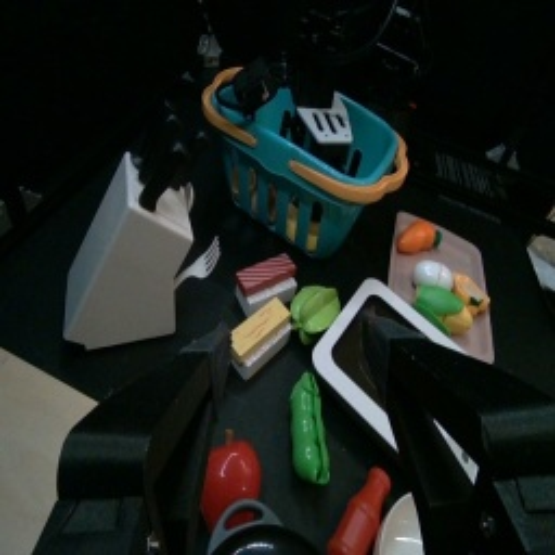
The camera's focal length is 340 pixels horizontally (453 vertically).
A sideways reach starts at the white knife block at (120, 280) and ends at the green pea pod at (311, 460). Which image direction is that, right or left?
right
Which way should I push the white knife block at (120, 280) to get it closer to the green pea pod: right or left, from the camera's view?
right
